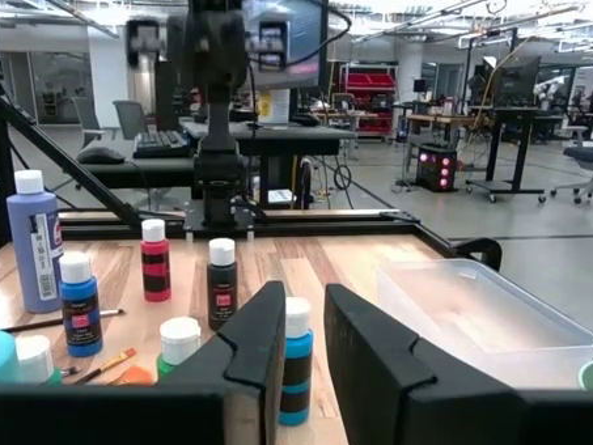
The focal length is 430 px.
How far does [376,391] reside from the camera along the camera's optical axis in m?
0.070

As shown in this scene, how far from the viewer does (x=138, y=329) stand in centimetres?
46.3

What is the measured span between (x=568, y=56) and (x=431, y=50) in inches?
62.66

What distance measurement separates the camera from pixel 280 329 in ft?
0.276

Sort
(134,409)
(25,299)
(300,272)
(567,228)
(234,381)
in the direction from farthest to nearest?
(567,228)
(300,272)
(25,299)
(234,381)
(134,409)

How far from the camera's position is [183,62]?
0.472 m

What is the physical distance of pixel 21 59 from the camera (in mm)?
4330

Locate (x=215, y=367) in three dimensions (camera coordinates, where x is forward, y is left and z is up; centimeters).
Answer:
(6.2, 1.2, -2.2)

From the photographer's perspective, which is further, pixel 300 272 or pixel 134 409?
pixel 300 272

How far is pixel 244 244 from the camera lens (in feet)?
2.451

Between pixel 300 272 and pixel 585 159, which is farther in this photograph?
pixel 585 159

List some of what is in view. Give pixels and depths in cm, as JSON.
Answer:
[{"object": "blue bottle", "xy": [295, 356], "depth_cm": 32.0}]

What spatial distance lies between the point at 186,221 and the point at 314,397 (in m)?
0.483

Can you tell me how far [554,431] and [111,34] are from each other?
204.62 inches

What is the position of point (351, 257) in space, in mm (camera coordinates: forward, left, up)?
(708, -89, -57)

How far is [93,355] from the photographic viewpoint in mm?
411

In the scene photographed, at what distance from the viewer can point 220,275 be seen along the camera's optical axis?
44.2cm

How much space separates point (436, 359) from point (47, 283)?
519 mm
